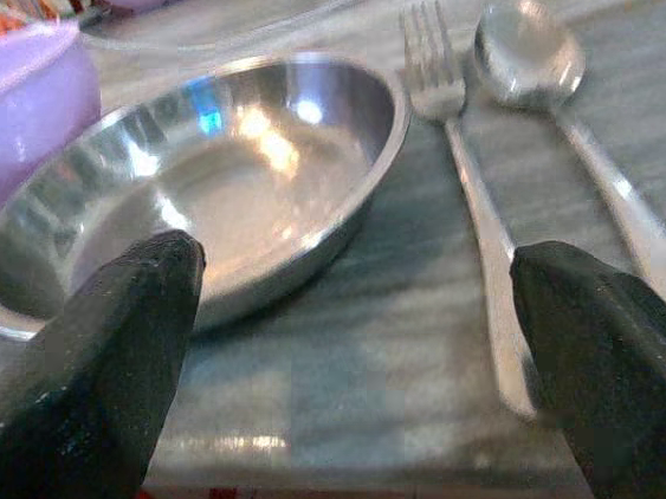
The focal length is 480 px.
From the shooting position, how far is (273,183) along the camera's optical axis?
192 mm

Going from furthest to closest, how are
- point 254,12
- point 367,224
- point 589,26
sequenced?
1. point 254,12
2. point 589,26
3. point 367,224

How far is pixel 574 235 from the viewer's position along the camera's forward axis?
0.420ft

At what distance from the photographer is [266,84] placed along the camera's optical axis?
0.681 feet

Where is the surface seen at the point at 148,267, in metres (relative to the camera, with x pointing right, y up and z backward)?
(-0.030, -0.003, -0.078)

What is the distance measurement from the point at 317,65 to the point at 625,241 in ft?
0.421

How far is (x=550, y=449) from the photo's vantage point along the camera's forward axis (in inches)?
3.67

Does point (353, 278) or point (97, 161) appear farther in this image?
point (97, 161)

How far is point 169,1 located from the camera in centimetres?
53.7

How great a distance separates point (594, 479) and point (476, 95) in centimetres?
15.6

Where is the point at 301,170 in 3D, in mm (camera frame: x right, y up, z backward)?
(-13, 31, -190)

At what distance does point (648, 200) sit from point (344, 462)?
10.4 cm

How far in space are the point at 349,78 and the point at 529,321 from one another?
12.2 centimetres

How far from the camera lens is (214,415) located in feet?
0.398

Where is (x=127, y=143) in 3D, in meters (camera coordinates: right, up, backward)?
(-0.094, 0.048, -0.217)

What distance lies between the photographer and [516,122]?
17.3cm

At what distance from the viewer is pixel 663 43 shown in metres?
0.186

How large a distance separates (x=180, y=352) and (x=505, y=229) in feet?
0.307

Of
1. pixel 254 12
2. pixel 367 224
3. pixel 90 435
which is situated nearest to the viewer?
pixel 90 435

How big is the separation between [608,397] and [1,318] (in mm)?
142

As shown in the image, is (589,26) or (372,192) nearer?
(372,192)

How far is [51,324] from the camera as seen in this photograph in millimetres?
66
